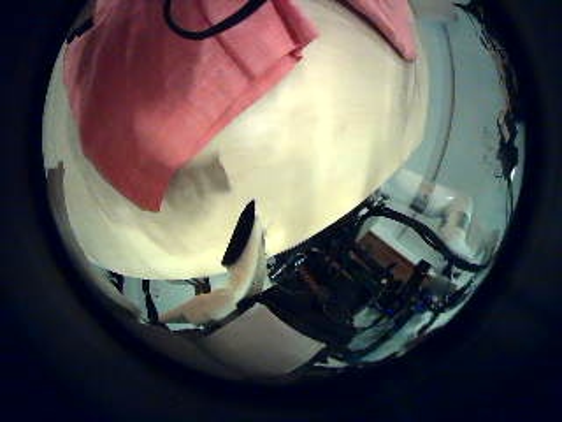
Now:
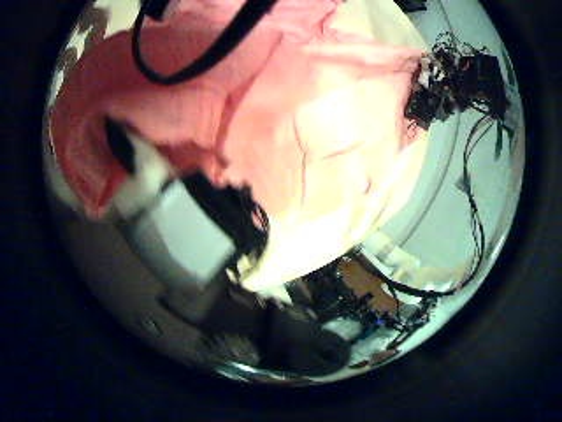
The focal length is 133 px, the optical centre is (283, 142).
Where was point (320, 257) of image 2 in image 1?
[333, 180]
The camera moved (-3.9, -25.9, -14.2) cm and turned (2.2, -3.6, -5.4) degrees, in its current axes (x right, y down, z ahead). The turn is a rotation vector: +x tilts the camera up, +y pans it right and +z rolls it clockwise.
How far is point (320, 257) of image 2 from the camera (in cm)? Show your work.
In image 1: (333, 180)
Lens distortion: too large to triangulate
Depth by eye ≈ 28.2 cm
